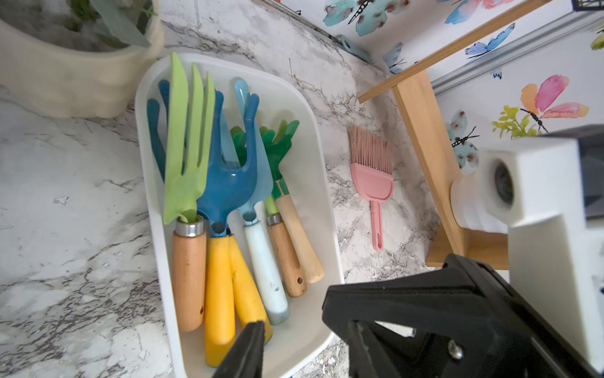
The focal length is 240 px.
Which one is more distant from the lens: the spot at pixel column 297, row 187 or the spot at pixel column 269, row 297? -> the spot at pixel column 297, row 187
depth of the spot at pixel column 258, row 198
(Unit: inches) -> roughly 9 inches
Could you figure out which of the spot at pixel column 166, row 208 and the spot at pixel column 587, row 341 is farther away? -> the spot at pixel column 166, row 208
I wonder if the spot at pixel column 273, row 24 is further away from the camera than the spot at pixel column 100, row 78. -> yes
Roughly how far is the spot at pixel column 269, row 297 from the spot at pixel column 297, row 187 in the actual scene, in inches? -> roughly 5 inches
